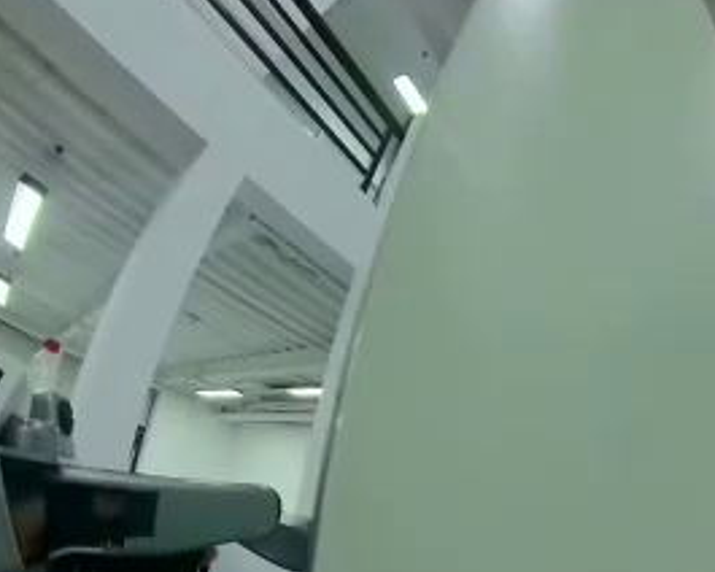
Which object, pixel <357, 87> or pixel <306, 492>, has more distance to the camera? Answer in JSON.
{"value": "pixel <357, 87>"}
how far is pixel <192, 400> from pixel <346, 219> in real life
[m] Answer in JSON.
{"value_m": 4.78}
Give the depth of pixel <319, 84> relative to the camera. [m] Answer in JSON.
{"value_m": 2.85}
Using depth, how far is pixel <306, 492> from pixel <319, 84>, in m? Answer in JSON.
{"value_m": 2.46}
